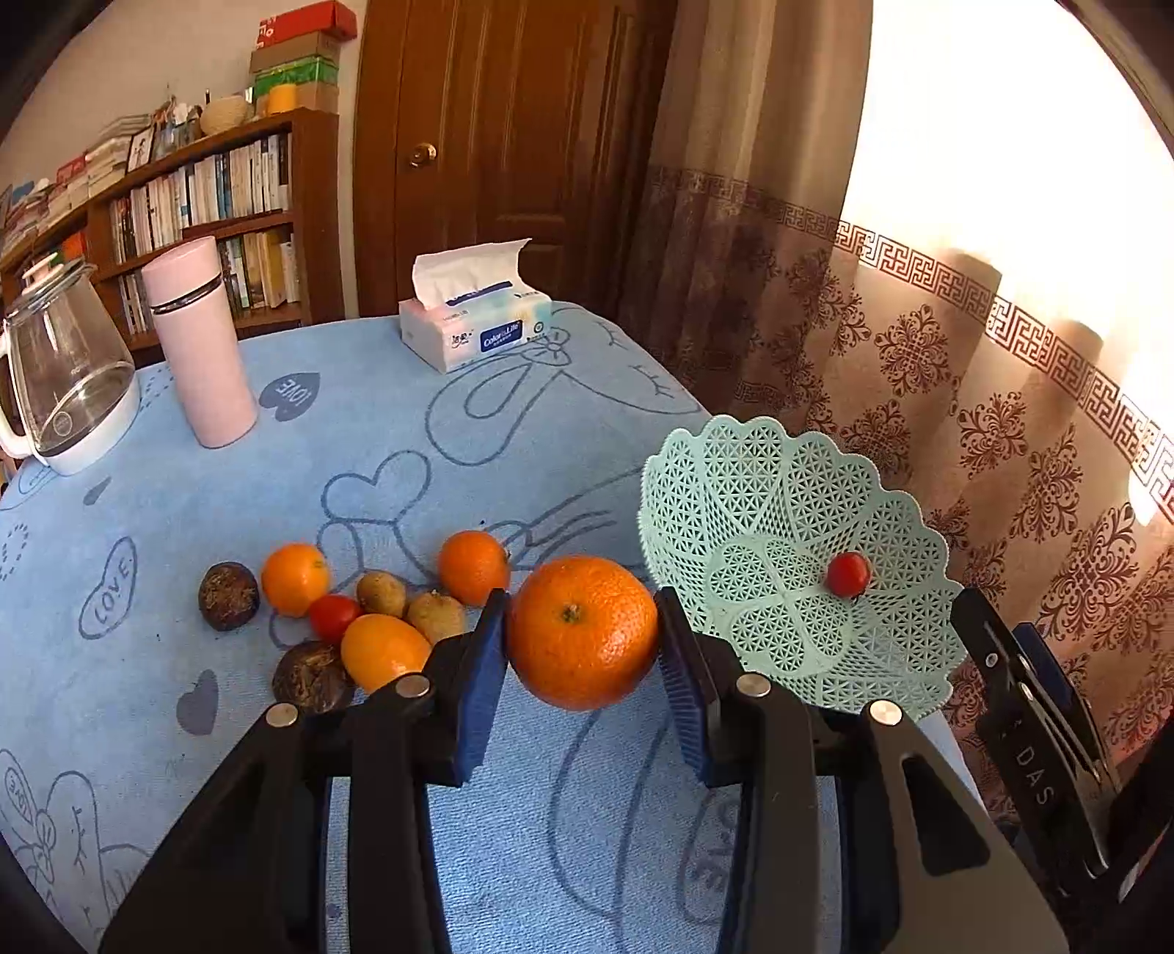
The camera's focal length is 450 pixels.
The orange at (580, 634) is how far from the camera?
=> approximately 4 inches
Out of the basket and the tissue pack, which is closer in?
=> the basket
